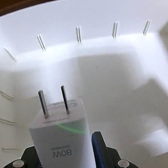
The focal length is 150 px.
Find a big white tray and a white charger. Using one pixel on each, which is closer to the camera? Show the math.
Big white tray: at (118, 14), depth ≈ 18.2 cm
White charger: at (63, 149), depth ≈ 7.1 cm
Compare the depths: 7.1 < 18.2
Closer to the camera: white charger
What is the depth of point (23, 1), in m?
0.959
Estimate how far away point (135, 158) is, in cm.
17.0
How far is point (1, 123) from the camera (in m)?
0.169
